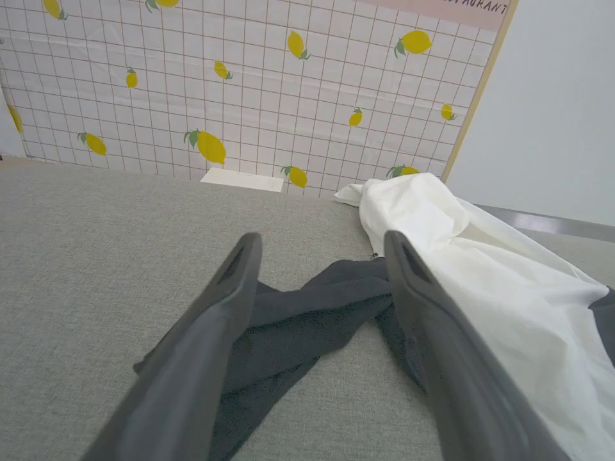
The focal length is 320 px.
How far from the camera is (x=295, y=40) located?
72.7 cm

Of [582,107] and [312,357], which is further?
[582,107]

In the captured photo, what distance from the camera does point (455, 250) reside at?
31.3 centimetres

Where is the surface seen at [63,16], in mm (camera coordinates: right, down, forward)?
(-588, -516, 710)

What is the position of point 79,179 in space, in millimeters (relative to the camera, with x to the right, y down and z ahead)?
(-280, -63, 378)

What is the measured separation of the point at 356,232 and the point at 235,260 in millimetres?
274

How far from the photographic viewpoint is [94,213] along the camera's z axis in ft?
1.03

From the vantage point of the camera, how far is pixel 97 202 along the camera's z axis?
333mm

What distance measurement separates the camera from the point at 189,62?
765mm

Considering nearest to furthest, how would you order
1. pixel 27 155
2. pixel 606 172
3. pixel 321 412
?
pixel 321 412
pixel 27 155
pixel 606 172

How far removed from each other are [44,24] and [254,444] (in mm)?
1035

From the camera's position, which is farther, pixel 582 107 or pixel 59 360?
pixel 582 107

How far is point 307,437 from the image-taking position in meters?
0.18

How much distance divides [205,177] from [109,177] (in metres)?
0.49

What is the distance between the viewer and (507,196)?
113.4 cm

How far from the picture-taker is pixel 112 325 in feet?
0.70

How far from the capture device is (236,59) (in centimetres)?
75.7

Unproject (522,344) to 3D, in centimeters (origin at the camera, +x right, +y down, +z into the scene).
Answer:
(13.8, 7.4, 19.7)

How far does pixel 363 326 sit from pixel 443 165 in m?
0.77

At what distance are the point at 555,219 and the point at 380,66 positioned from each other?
38.25 inches

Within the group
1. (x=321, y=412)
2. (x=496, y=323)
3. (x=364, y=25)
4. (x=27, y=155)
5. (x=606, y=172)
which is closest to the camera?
(x=321, y=412)

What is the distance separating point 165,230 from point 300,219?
14.3 cm
